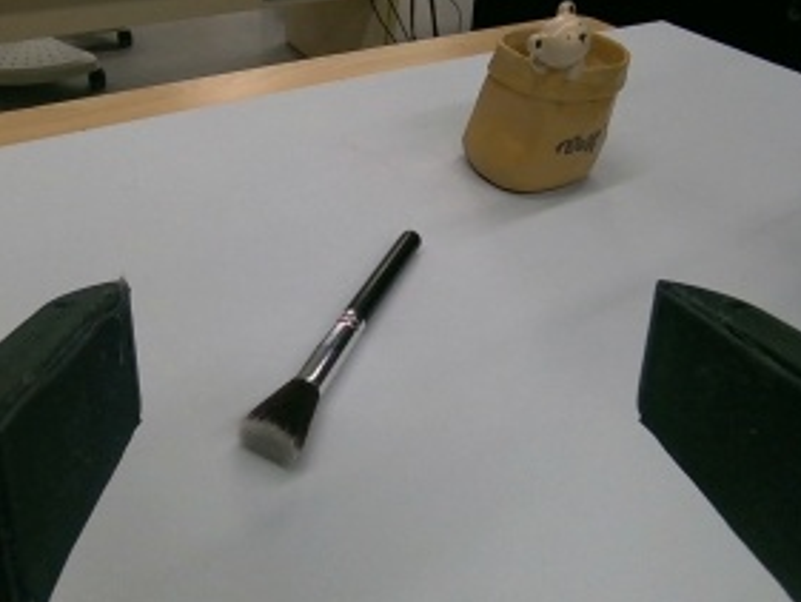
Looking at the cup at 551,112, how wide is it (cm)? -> 7.4 cm
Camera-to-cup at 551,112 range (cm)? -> 34.0 cm
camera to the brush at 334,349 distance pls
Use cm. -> 25.7 cm
